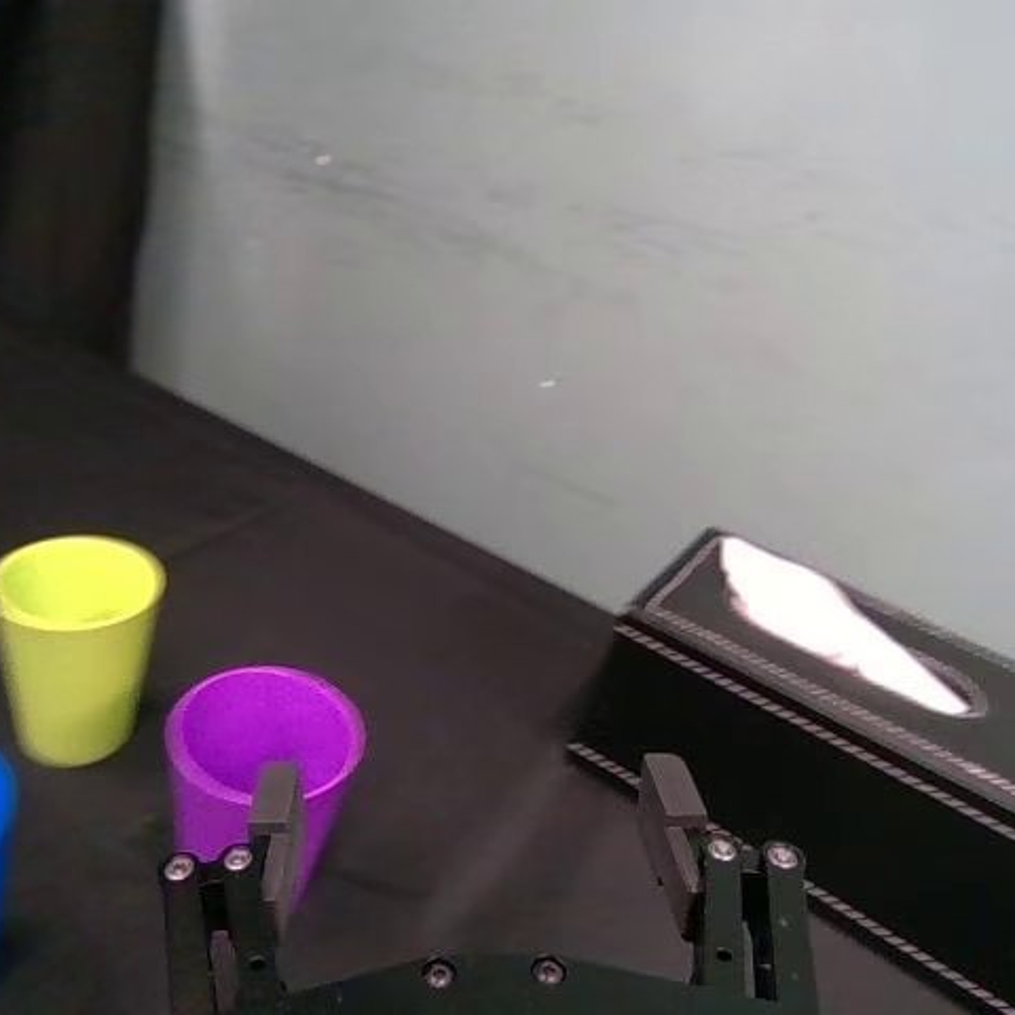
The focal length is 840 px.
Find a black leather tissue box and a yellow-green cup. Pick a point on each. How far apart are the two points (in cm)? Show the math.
Black leather tissue box: at (844, 728), depth ≈ 33.0 cm
Yellow-green cup: at (75, 601), depth ≈ 35.8 cm
Gap in the image plane ≈ 32.2 cm
Depth gap = 35.8 − 33.0 = 2.8 cm
Distance = √(gap in the image plane² + depth gap²) = √(32.2² + 2.8²) = 32.3 cm
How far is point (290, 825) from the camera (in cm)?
16.2
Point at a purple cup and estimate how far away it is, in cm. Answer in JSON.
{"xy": [252, 717], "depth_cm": 31.3}
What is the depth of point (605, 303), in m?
0.75
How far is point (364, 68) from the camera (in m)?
0.82
